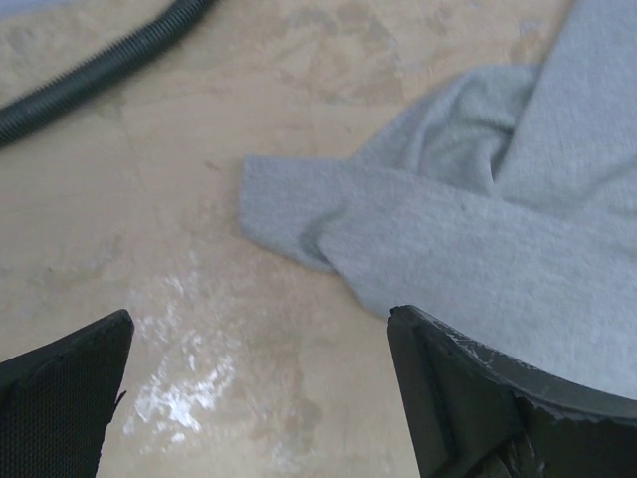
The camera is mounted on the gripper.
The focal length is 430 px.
For the point at (543,327) and the point at (449,410), how much farther from the camera is the first? Report lengths in cm. Return JSON.
=> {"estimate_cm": 16.1}
Between the point at (543,327) and the point at (166,21), how far is it? Report lengths in cm. Return JSON.
=> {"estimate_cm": 34.2}
What's nearer the camera in this picture, the point at (495,363) or the point at (120,49)? Return JSON.
=> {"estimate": "point at (495,363)"}
How far is the point at (360,440) from where the picture was taken? Report lengths in cm. Return JSON.
=> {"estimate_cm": 26.4}
Guess how far the point at (166,21) is from the lens. Report lengths in cm. Return JSON.
=> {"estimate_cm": 32.3}
Can you measure the point at (495,363) to the point at (587,403)? Report lengths in cm. Return JSON.
=> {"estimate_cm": 2.5}
